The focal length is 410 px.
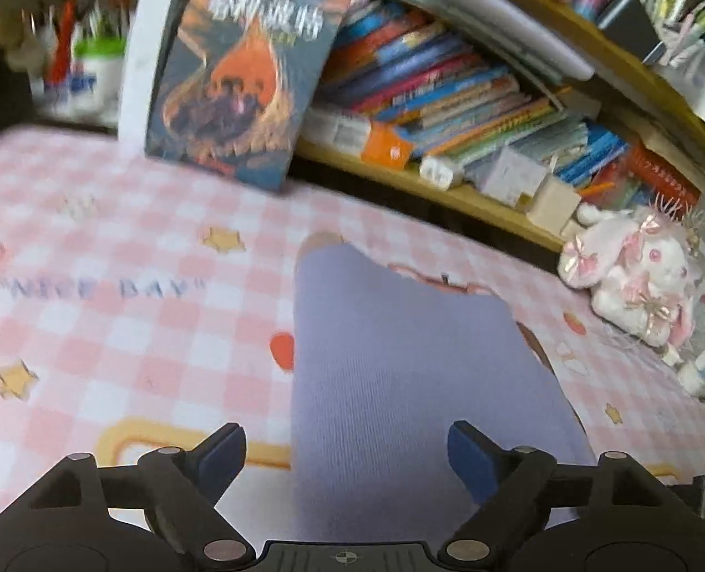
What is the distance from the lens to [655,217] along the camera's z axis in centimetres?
46.1

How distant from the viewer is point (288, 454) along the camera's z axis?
0.676 feet

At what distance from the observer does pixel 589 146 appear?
1.731 ft

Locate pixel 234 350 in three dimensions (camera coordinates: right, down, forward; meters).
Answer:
(-0.073, 0.039, 0.248)

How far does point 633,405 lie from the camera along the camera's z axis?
1.202 ft

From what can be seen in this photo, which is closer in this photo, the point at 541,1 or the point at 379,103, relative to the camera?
the point at 541,1

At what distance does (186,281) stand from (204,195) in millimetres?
130

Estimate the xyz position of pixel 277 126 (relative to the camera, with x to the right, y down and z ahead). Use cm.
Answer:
(-7.3, -16.0, 38.8)

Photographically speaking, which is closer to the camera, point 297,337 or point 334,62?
point 297,337

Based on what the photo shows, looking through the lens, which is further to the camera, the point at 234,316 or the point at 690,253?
the point at 690,253

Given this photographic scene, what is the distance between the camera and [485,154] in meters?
0.532

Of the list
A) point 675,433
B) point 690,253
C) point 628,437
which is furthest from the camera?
point 690,253

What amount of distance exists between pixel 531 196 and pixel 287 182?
0.341m

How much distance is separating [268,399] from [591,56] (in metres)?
0.577

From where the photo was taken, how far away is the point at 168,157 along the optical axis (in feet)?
1.329

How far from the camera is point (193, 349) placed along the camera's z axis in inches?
9.36

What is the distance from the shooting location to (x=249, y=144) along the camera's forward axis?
15.60 inches

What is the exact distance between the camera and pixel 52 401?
17.3 centimetres

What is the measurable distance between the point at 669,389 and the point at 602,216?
262 millimetres

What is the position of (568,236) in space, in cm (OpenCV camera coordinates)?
(31.3, -7.9, 54.4)

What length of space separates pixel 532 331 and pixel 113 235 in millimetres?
399

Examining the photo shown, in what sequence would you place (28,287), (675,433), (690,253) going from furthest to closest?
(690,253) > (675,433) > (28,287)

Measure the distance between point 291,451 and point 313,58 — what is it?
34.6cm
